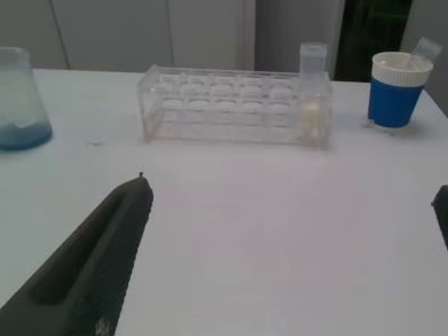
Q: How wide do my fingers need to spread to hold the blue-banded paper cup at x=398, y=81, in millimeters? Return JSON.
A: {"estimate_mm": 66}
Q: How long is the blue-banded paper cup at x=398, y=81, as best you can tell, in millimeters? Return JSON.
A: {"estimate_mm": 101}
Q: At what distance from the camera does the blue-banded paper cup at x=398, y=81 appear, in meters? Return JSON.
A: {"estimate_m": 0.471}
